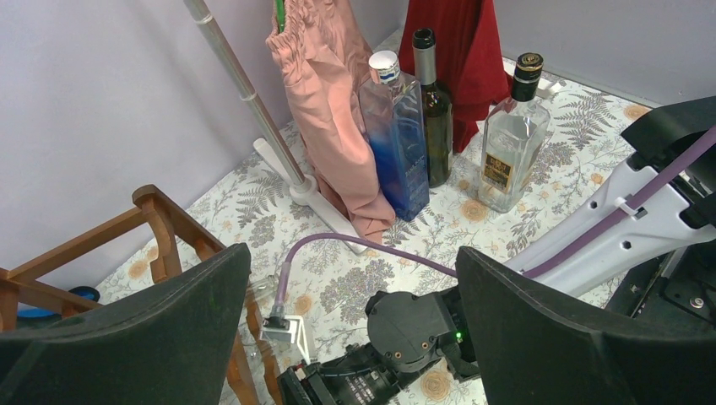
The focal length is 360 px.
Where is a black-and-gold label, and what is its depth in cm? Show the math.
Location: (496, 169)
Opposite edges: (483, 166), (509, 180)
Span in pixels = √((509 - 483)² + (180 - 166)²) = 30 px
True span ≈ 4.3 cm
Depth = focal length × true span / span in pixels = 360 × 4.3 / 30 = 51.6 cm
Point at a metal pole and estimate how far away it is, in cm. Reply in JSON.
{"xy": [284, 152], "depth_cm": 61.0}
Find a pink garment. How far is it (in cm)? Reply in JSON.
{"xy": [319, 48], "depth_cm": 45.4}
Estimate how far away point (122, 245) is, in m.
0.710
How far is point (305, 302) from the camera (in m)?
0.607
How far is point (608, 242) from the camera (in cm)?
24.9
